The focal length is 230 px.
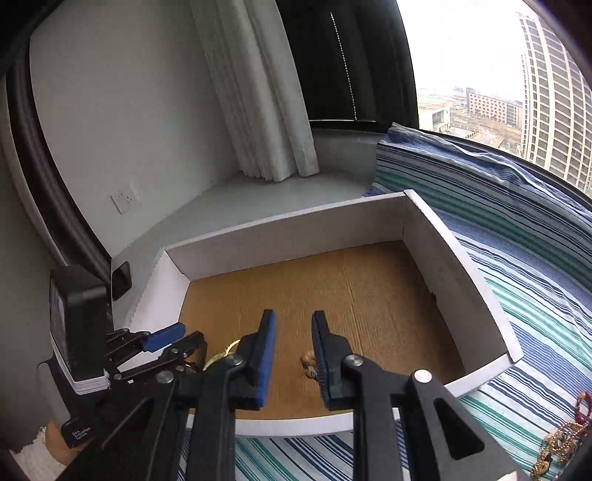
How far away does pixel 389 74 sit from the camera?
42.4cm

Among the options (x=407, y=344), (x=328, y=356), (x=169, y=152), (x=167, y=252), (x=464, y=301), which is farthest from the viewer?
(x=169, y=152)

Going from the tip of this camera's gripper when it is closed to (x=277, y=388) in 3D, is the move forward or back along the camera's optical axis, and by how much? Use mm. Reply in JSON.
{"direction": "forward", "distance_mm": 120}

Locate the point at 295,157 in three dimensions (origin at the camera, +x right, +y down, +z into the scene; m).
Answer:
(0.007, -0.302, 0.657)

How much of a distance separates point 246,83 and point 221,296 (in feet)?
1.874

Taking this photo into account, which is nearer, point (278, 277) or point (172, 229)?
point (278, 277)

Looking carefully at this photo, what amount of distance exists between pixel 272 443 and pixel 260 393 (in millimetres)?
219

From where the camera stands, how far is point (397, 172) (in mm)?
481

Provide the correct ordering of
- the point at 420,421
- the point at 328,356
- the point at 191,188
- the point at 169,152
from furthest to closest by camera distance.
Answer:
the point at 191,188 > the point at 169,152 > the point at 328,356 > the point at 420,421

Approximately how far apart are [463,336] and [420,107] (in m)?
0.585

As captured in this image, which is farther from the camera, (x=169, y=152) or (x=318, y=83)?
(x=169, y=152)

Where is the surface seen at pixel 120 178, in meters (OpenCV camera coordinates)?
(-0.604, -0.269, 0.590)

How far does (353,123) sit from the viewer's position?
0.629 meters

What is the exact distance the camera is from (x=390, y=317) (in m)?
0.283

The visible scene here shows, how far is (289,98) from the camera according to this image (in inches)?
20.56

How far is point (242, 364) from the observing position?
0.241 feet

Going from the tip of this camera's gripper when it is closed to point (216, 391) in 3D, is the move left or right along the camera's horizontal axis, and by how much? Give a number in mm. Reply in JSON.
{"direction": "left", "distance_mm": 25}

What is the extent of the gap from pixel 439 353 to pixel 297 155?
24.71 inches

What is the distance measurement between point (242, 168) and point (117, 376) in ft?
2.637

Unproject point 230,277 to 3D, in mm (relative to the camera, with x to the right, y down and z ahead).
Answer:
(-118, 41, 417)

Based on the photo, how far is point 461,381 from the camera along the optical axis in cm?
12.4

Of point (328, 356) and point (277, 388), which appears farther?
point (277, 388)

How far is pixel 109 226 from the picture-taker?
62.5 cm

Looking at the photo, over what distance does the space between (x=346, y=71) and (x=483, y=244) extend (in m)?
0.611

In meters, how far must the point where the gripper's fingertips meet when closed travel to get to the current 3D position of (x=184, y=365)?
0.112

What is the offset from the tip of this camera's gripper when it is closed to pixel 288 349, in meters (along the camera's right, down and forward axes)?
(-0.007, 0.090, 0.158)

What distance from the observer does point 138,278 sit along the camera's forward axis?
51.2 centimetres
